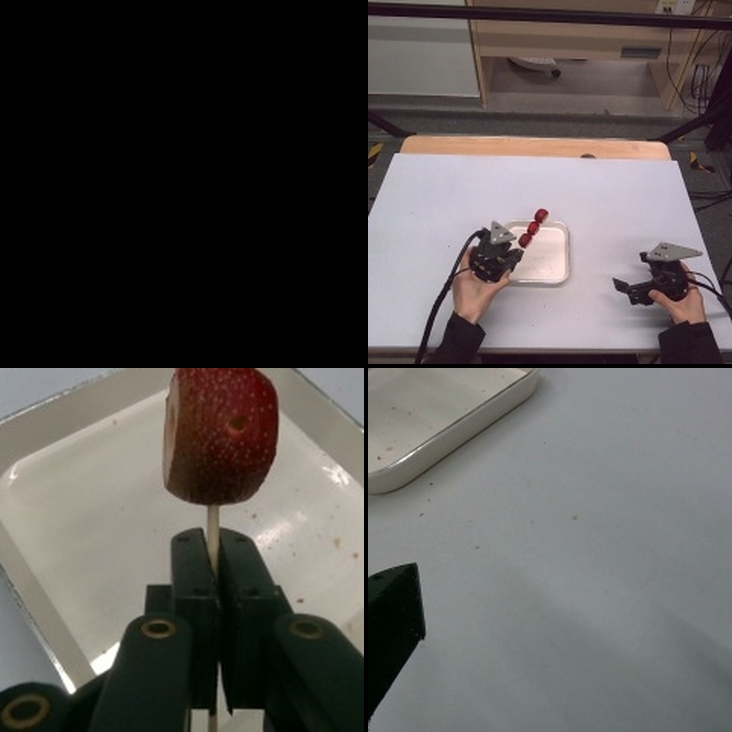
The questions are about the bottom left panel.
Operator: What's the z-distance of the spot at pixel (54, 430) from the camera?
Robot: 171 millimetres
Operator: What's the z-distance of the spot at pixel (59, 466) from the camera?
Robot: 170 millimetres
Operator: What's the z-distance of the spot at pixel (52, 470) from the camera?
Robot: 169 millimetres
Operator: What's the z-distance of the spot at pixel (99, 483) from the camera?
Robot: 168 millimetres
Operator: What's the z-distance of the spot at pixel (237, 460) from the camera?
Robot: 77 millimetres
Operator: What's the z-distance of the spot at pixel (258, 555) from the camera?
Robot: 90 millimetres
